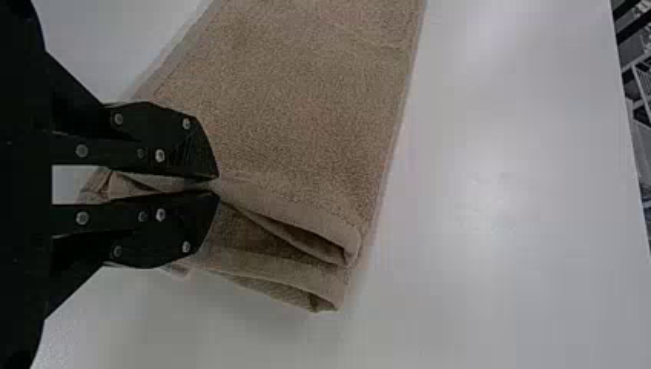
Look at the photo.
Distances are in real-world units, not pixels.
How distant is pixel 515,159 from pixel 458,165? Roughly is fine. Say it as you would aloud. Answer: Seventy-four millimetres.
Which one's nearer, pixel 533,114 or pixel 458,165? Answer: Pixel 458,165.
Please compare pixel 306,80 and pixel 294,271 and say which is nearer to the camera. Answer: Pixel 294,271.
distance pixel 294,271 and pixel 320,77
Roughly is fine. Say it as you would aloud. Answer: One hundred seventy-nine millimetres.
Distance of pixel 320,77 from the lens? Roughly is fine. Say it as you would aloud. Answer: Three hundred seven millimetres.
How far is pixel 321,96 from me, looking through this camera? Roughly is fine. Say it as you would aloud. Answer: Two hundred ninety-eight millimetres.
